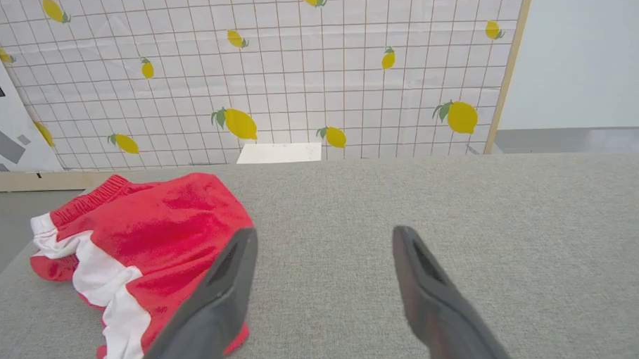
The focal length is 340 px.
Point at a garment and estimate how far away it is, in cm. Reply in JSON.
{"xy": [133, 241], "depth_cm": 25.9}
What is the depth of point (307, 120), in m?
0.93
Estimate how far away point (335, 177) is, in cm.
41.2
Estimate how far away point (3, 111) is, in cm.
93.8
